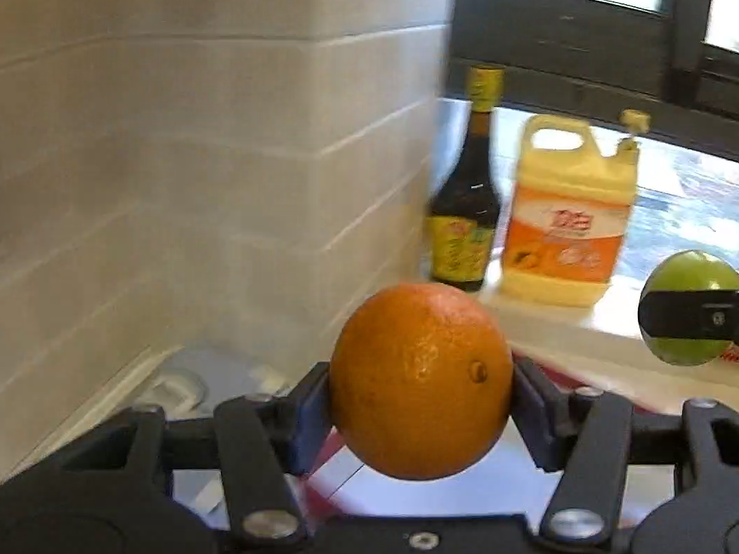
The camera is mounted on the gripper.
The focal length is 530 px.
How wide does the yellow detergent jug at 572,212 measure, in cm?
Around 14.0 cm, I'd say.

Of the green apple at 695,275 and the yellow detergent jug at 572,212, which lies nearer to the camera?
The green apple is closer to the camera.

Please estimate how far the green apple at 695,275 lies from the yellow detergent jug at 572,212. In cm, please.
It's about 39.1 cm.

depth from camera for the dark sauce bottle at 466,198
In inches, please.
The dark sauce bottle at 466,198 sits about 23.9 in away.

